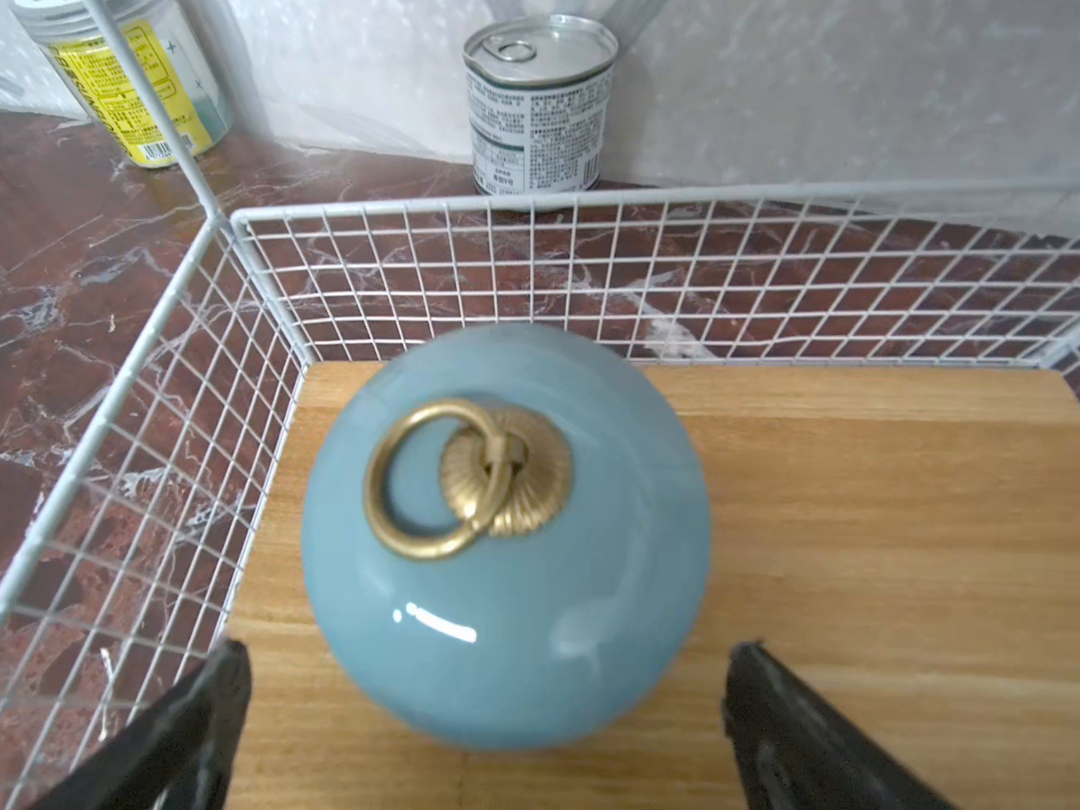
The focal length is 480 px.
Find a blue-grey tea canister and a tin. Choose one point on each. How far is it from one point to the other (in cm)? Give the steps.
Blue-grey tea canister: at (508, 529), depth ≈ 7.3 cm
Tin: at (540, 61), depth ≈ 22.5 cm
Offset across the image ≈ 16.7 cm
Depth offset = 22.5 − 7.3 = 15.2 cm
Distance = √(offset across the image² + depth offset²) = √(16.7² + 15.2²) = 22.6 cm
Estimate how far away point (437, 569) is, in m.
0.07
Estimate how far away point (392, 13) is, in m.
0.28
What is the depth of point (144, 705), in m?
0.15
